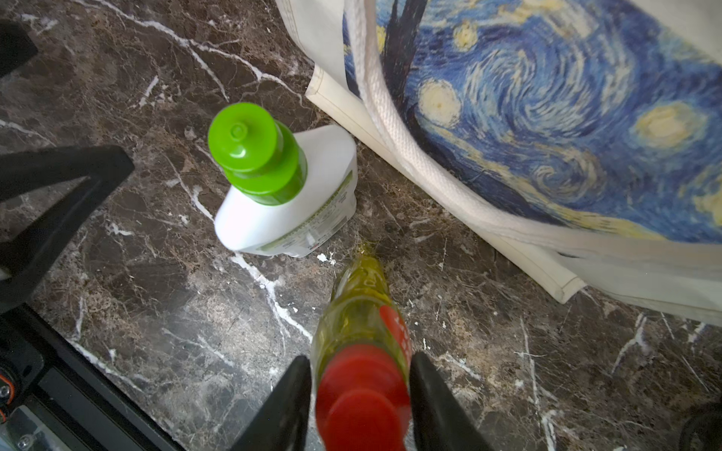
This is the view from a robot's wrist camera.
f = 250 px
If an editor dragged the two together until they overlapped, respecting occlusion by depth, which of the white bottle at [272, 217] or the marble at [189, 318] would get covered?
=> The marble.
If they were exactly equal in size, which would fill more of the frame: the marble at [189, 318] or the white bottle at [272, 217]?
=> The white bottle.
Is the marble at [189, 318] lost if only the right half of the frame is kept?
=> Yes.
